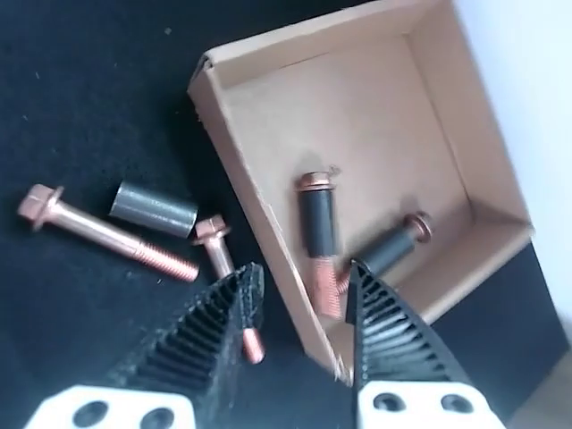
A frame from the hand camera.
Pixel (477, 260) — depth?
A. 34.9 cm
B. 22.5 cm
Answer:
B
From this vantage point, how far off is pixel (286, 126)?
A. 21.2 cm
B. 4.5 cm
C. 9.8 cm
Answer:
A
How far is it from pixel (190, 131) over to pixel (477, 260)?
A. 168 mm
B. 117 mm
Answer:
A
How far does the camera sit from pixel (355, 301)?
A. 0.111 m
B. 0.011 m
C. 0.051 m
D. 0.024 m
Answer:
A
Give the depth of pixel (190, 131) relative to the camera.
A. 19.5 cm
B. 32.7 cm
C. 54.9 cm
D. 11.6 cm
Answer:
A
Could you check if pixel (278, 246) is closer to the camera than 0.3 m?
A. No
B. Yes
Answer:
B
